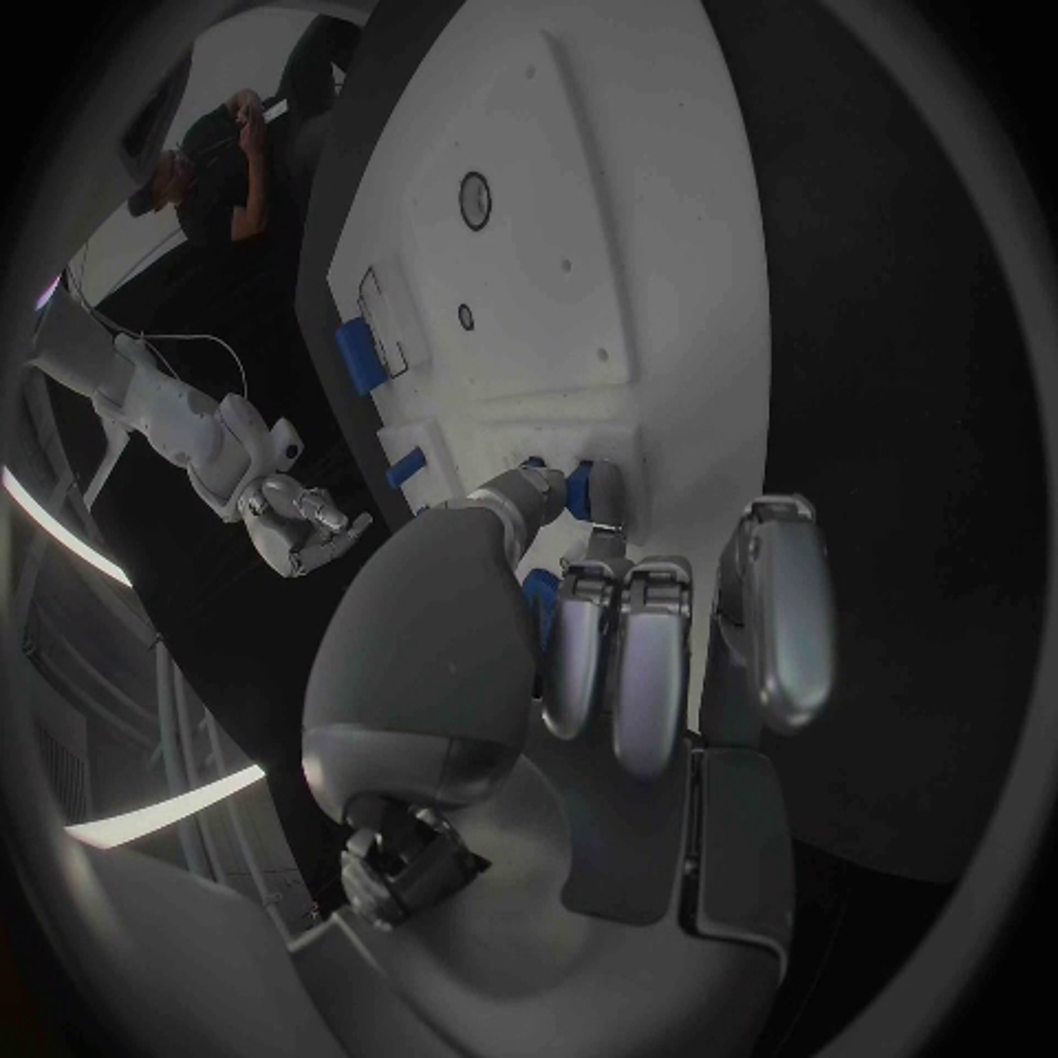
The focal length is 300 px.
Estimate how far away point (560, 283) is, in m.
0.10
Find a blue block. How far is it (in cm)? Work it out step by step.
Location: (364, 369)
Endpoints: (348, 323), (373, 386)
Size in the image = sqrt((373 - 348)**2 + (386 - 323)**2) = 68 px
Real size ~ 5.8 cm
Distance from the camera = focal length * real size / size in the image = 300 * 5.8 / 68 = 25.6 cm
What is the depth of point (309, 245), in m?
0.27
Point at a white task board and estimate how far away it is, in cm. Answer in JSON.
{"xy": [538, 285], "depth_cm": 10.7}
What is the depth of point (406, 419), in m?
0.29
